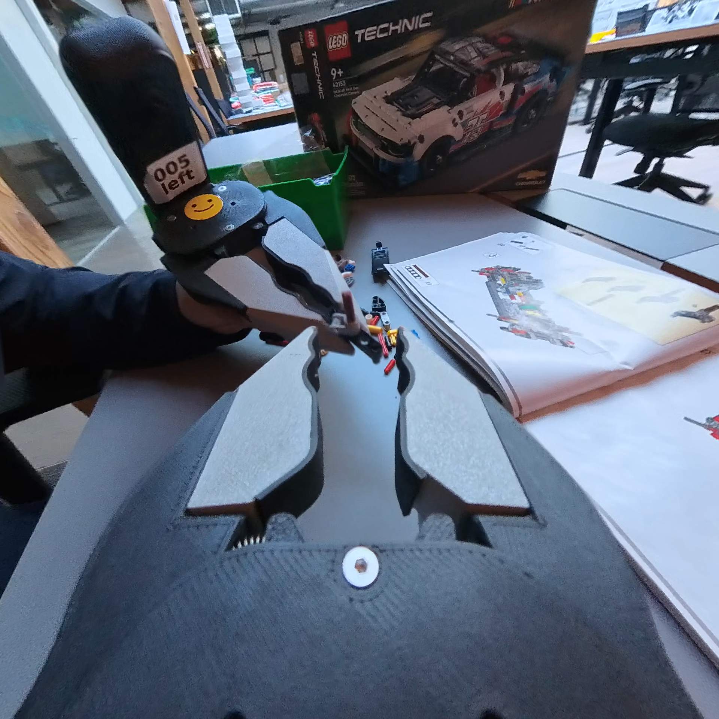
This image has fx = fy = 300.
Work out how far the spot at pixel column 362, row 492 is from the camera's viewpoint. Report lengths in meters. 0.191 meters.
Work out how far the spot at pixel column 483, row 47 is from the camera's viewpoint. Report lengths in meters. 0.440 meters.
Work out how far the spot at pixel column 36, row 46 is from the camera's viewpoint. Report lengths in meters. 3.146 meters.
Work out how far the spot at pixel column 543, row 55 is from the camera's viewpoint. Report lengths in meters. 0.427 meters.
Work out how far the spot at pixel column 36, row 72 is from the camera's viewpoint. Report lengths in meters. 3.035 meters.
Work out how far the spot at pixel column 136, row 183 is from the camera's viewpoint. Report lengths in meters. 0.184 meters.
